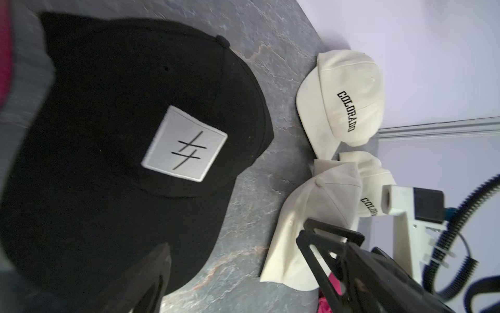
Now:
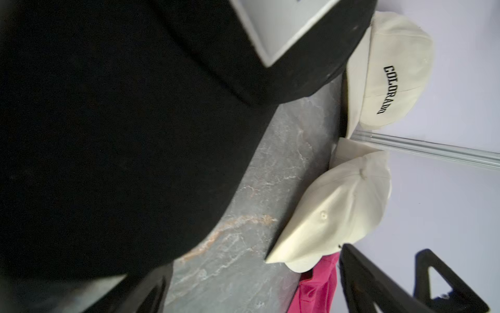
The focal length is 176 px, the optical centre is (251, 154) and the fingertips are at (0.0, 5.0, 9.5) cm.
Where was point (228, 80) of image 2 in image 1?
[181, 194]
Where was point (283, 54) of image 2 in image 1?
[206, 174]
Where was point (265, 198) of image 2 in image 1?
[251, 234]
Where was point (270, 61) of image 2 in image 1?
[200, 177]
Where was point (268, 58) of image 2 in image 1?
[198, 179]
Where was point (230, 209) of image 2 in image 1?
[218, 250]
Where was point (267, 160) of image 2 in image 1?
[242, 208]
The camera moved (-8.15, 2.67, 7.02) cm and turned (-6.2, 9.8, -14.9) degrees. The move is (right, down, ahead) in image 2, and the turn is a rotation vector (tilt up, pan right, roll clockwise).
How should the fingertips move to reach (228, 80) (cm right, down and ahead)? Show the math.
Match in image 1: (181, 194)
Lens distortion: small
Without the rotation = (181, 194) rotated by (6.2, -9.8, 14.9) degrees = (138, 153)
Shift in x = 138 - 228 = -90 px
Pixels from centre = 138 - 251 = -113 px
Depth = (focal length * move right - pixels from centre * move ahead) / shift = (176 * (-8.15) - (-113) * 7.02) / (-90) = (-1434.4 - (-793.26)) / (-90) = -641.14 / (-90) = 7.1 cm
Right of the camera ~ -1.0 cm
Down from the camera ~ -2.8 cm
Offset = (right, down, depth) - fingertips = (-1.0, -2.8, 7.1) - (0.0, 5.0, 9.5) = (-1.0, -7.8, -2.4) cm
Would the fingertips close on that exact spot? no
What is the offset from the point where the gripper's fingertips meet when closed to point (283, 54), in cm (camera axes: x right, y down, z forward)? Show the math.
Match in image 1: (206, 174)
Lens distortion: small
Without the rotation = (206, 174) rotated by (6.2, -9.8, 14.9) degrees = (171, 139)
Shift in x = 171 - 283 = -112 px
Pixels from centre = 171 - 251 = -80 px
Depth = (focal length * move right - pixels from centre * move ahead) / shift = (176 * (-8.15) - (-80) * 7.02) / (-112) = (-1434.4 - (-561.6)) / (-112) = -872.8 / (-112) = 7.8 cm
Right of the camera ~ 1.4 cm
Down from the camera ~ -4.1 cm
Offset = (right, down, depth) - fingertips = (1.4, -4.1, 7.8) - (0.0, 5.0, 9.5) = (1.4, -9.1, -1.7) cm
Would the fingertips close on that exact spot? no
